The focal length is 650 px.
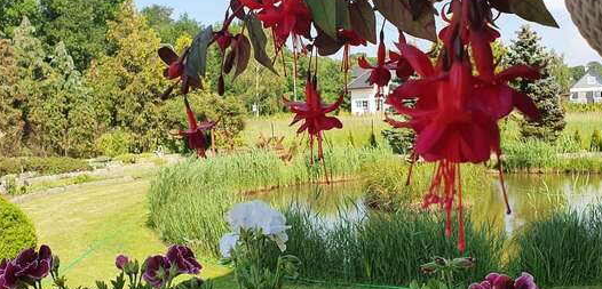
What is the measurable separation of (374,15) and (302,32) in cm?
5

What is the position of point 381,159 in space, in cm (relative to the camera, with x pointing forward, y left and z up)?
(756, -94, -17)

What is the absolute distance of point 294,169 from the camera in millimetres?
7970

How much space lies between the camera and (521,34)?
11900 mm

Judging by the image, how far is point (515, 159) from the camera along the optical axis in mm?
9163

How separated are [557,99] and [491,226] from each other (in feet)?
25.4

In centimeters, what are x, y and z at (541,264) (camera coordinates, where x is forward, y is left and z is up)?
(408, -151, -75)

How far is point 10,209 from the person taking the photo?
355cm

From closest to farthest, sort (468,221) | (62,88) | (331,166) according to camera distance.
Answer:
(468,221)
(331,166)
(62,88)

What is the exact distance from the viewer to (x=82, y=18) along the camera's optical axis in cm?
2184

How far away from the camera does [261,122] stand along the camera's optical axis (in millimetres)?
13937

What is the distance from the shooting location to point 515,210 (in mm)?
6251

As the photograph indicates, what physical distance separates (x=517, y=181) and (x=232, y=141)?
5.15 metres

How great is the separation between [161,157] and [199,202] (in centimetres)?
768

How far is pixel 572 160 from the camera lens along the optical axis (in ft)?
29.3

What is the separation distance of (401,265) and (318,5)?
156 inches

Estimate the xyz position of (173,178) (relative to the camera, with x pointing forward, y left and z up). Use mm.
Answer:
(6423, 1271, -342)

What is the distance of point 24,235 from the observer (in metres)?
3.53

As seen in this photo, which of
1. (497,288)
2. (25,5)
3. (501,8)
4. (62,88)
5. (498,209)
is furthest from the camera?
(25,5)

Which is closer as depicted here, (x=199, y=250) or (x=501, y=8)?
(x=501, y=8)

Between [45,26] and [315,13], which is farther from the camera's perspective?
[45,26]

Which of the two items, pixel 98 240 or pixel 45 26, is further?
pixel 45 26

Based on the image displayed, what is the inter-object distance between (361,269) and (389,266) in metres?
0.20
